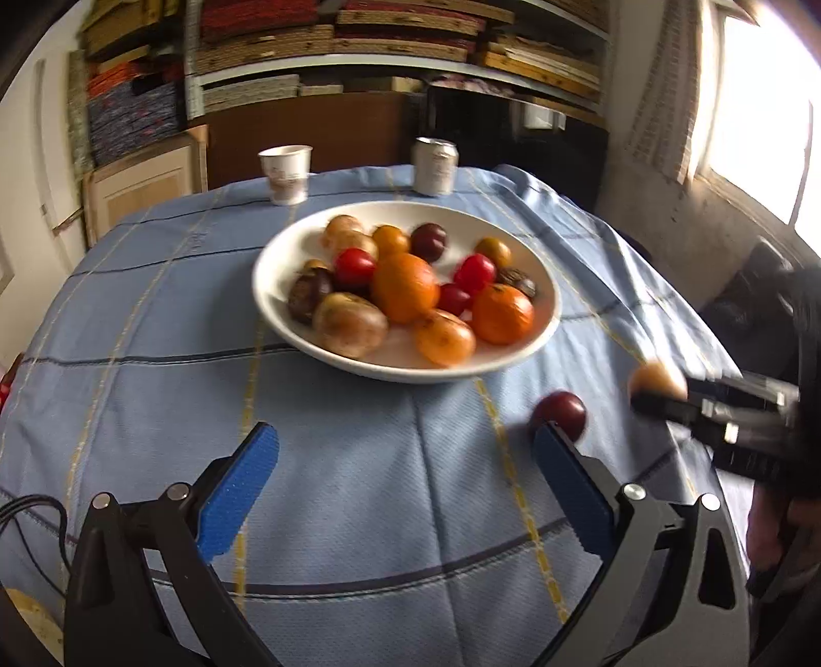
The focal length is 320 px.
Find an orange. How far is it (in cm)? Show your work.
Position in the image: (503, 311)
Endpoints: (502, 285), (502, 344)
Size in the image = 344 − 285 = 59 px
Real size ≈ 4.2 cm
Depth = focal length × real size / size in the image = 320 × 4.2 / 59 = 22.8 cm
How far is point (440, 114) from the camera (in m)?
0.980
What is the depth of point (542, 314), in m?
0.234
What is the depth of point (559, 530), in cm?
14.0
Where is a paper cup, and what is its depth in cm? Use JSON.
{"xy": [286, 165], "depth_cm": 37.4}
